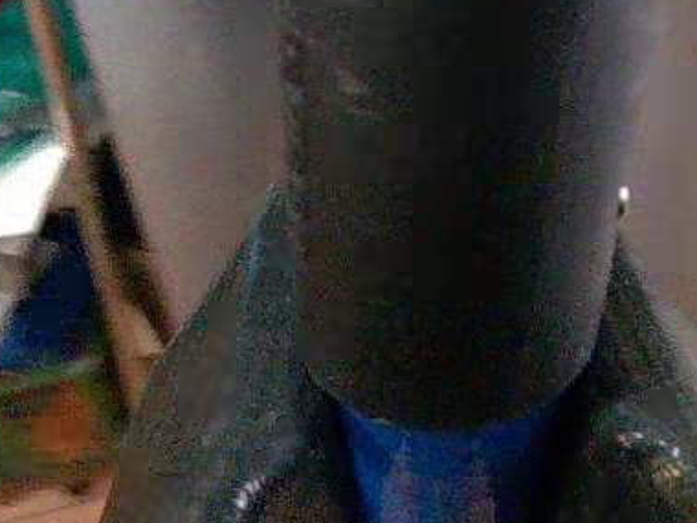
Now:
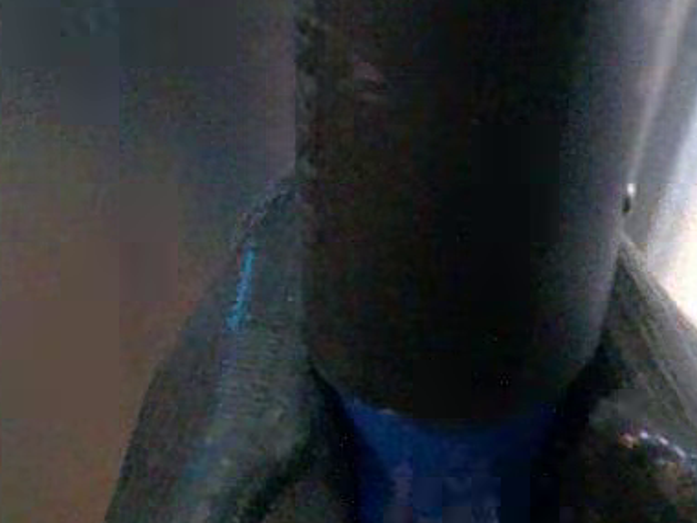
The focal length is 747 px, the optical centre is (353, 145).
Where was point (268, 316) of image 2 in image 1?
on the gripper
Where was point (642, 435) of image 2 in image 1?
on the gripper
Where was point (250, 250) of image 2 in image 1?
on the gripper
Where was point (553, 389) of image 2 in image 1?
on the gripper
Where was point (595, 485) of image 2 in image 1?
on the gripper
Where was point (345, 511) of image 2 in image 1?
on the gripper
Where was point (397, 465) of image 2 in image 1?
on the gripper
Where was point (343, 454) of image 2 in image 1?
on the gripper
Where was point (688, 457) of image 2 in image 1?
on the gripper
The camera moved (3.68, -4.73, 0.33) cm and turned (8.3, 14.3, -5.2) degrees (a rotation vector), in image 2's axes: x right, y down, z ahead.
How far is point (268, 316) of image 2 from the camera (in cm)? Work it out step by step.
Match in image 1: it moves with the camera, so can't triangulate
Estimated depth ≈ 6.4 cm
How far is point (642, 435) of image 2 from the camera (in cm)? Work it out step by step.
Match in image 1: it moves with the camera, so can't triangulate
Estimated depth ≈ 5.8 cm
